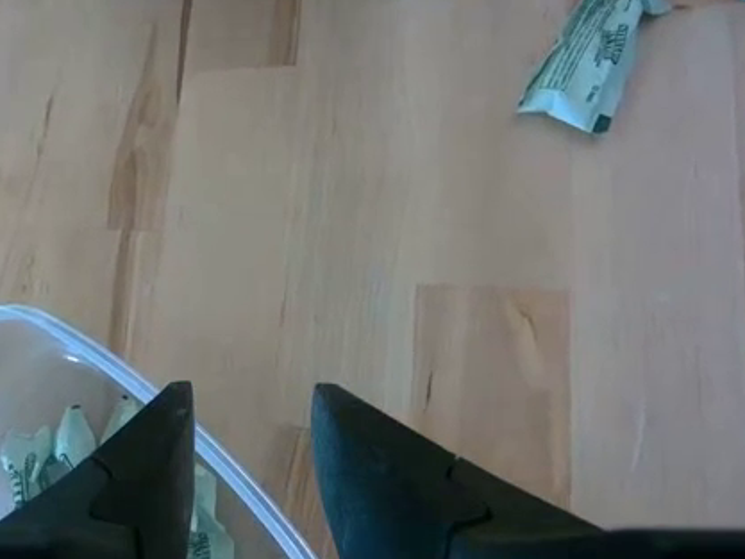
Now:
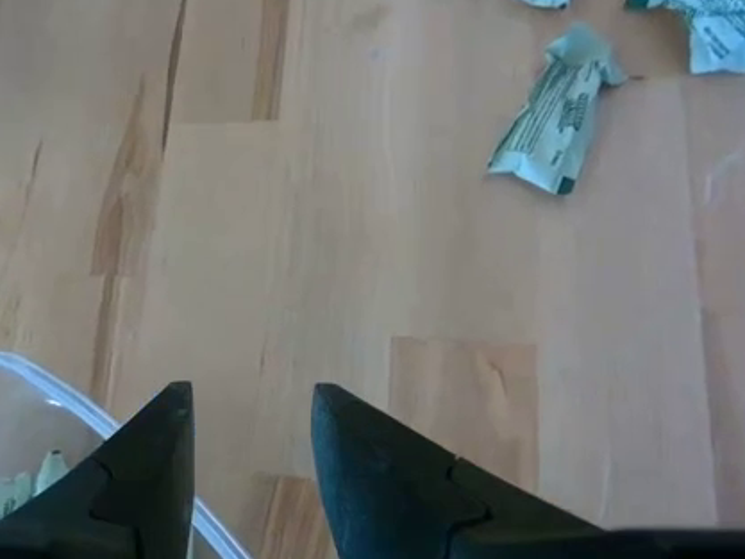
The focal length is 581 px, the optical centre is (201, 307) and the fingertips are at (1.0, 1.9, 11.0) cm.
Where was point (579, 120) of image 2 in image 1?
[618, 53]
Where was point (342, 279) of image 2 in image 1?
[364, 228]
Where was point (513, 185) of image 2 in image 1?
[546, 124]
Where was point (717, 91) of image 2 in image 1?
out of view
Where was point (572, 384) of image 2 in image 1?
[607, 332]
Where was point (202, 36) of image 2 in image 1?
out of view
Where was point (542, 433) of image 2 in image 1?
[574, 382]
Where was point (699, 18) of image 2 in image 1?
out of view
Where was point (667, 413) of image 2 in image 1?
[706, 360]
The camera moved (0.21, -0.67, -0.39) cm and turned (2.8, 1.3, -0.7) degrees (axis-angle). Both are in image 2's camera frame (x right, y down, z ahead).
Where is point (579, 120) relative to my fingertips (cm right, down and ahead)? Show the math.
In image 1: (618, 53)
Lens distortion: small
Without the rotation = (618, 53) rotated by (-2.8, -1.3, 0.7) degrees = (593, 95)
Shift in y = 95 - 120 = -25 px
Pixels from centre = 95 - 307 = -212 px
Depth = (focal length * move down - pixels from centre * move ahead) / shift = (581 * (-0.67) - (-212) * (-0.39)) / (-25) = (-389.27 - 82.68) / (-25) = -471.95 / (-25) = 18.9 cm
Right of the camera ≈ 12.5 cm
Down from the camera ≈ -6.2 cm
From the fingertips = (right, down, depth) - fingertips = (12.5, -6.2, 18.9) - (1.0, 1.9, 11.0) = (11.5, -8.1, 7.9) cm
Would closing now pinch that exact spot? no
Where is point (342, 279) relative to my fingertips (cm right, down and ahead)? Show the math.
In image 1: (364, 228)
Lens distortion: small
Without the rotation = (364, 228) rotated by (-2.8, -1.3, 0.7) degrees = (350, 259)
Shift in y = 259 - 279 = -20 px
Pixels from centre = 259 - 307 = -48 px
Depth = (focal length * move down - pixels from centre * move ahead) / shift = (581 * (-0.67) - (-48) * (-0.39)) / (-20) = (-389.27 - 18.72) / (-20) = -407.99 / (-20) = 20.4 cm
Right of the camera = (x - centre x) * depth / focal length = (342 - 201) * 20.4 / 581 = 5.0 cm
Down from the camera = (y - centre y) * depth / focal length = (279 - 307) * 20.4 / 581 = -1.0 cm
From the fingertips = (right, down, depth) - fingertips = (5.0, -1.0, 20.4) - (1.0, 1.9, 11.0) = (4.0, -2.9, 9.4) cm
Would closing now pinch that exact spot? no
